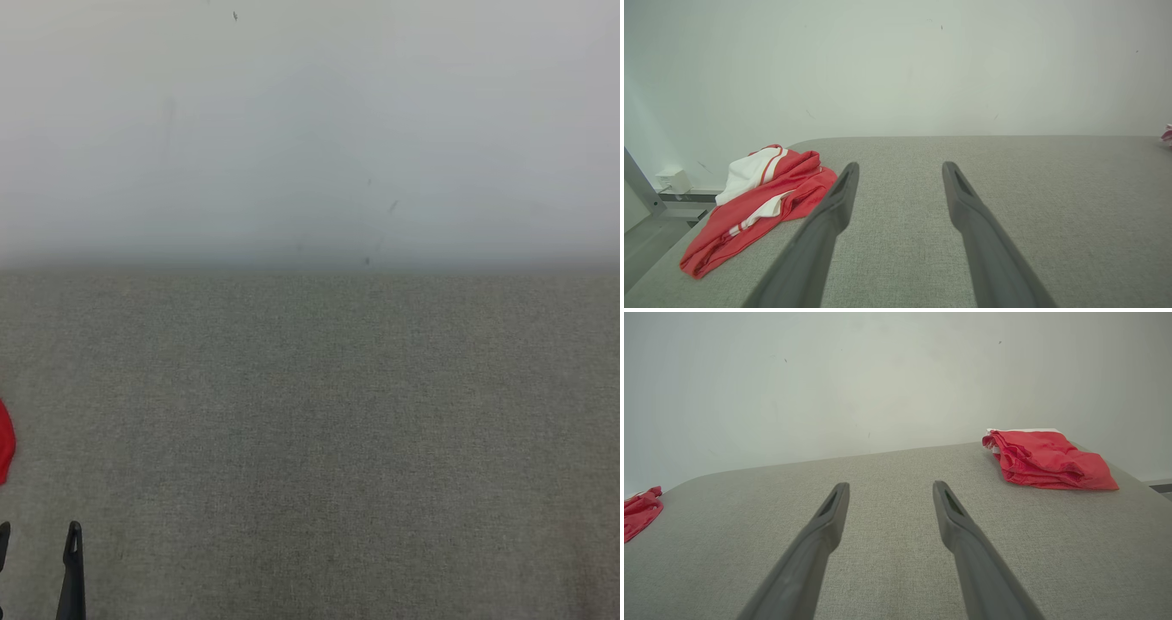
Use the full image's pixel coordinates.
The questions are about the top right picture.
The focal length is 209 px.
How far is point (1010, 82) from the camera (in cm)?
58.8
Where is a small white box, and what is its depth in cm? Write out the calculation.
Location: (673, 180)
Edge pixels: (667, 168), (681, 194)
Size in pixels = √((681 − 667)² + (194 − 168)²) = 30 px
Actual size ≈ 10.9 cm
Depth = focal length × actual size ÷ size in pixels = 209 × 10.9 ÷ 30 = 75.9 cm
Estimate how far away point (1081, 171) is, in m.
0.324
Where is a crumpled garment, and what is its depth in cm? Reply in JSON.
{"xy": [761, 201], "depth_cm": 26.9}
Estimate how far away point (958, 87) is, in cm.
59.7
